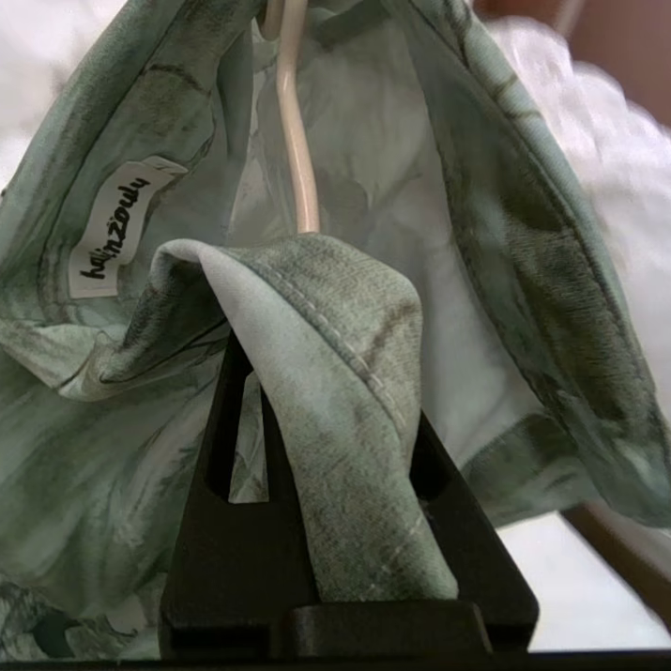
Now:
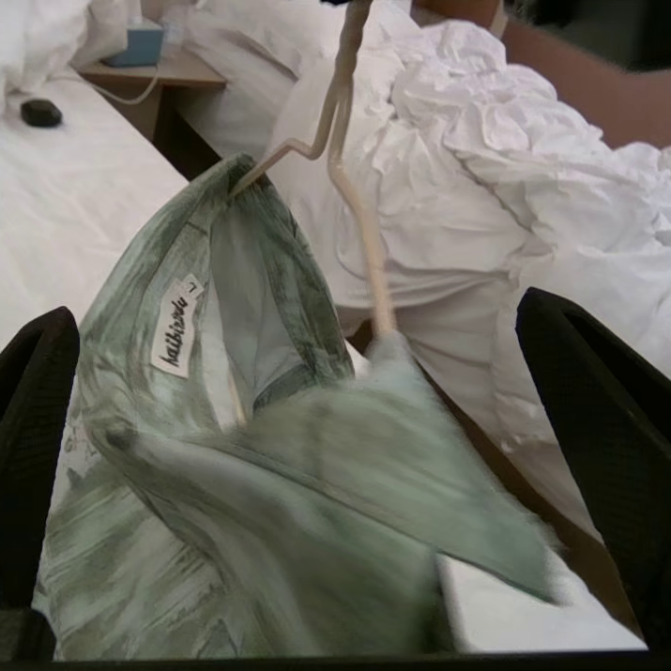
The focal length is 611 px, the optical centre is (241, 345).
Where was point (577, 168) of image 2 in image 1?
[651, 174]
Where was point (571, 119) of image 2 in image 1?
[642, 128]
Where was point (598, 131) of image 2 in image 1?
out of view
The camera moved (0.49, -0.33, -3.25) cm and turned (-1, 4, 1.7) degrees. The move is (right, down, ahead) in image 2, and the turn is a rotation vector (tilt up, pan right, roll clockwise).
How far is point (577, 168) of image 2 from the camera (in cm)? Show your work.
Match in image 1: (651, 174)
Lens distortion: too large to triangulate
Depth ≈ 99.9 cm
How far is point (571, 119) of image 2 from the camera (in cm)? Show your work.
Match in image 1: (642, 128)
Lens distortion: too large to triangulate
Depth ≈ 138.6 cm
